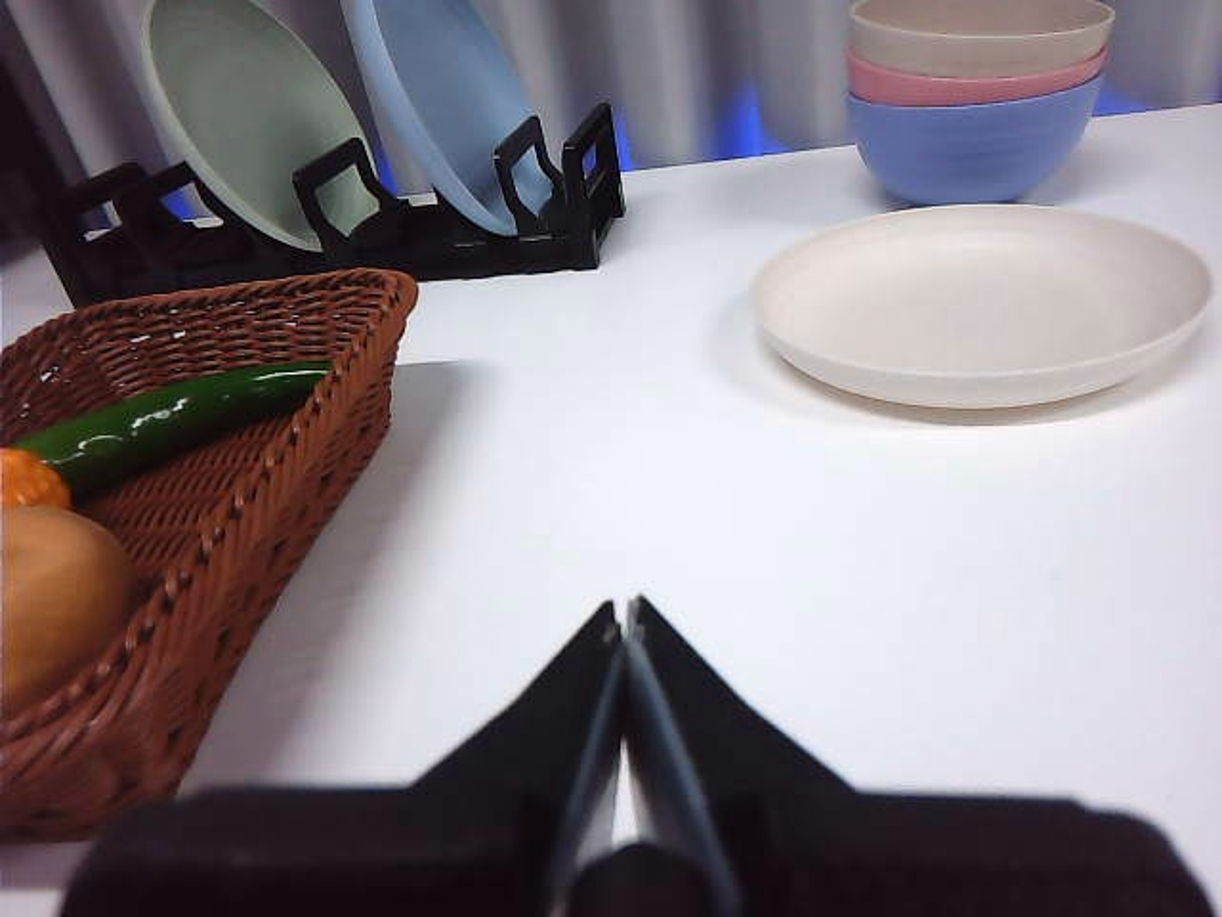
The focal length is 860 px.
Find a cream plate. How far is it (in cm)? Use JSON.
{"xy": [984, 302], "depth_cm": 43.5}
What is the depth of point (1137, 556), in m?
0.278
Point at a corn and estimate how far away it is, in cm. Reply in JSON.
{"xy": [21, 476], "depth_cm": 31.1}
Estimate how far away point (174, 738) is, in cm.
25.0
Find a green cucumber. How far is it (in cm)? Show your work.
Position in the image: (172, 421)
Endpoints: (166, 386), (190, 447)
Size in pixels = sqrt((190 - 166)^2 + (447 - 386)^2) = 66 px
Real size ≈ 2.9 cm
Distance = focal length * real size / size in pixels = 860 * 2.9 / 66 = 37.8 cm
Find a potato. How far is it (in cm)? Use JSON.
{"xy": [54, 598], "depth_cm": 24.8}
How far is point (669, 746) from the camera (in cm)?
8.9
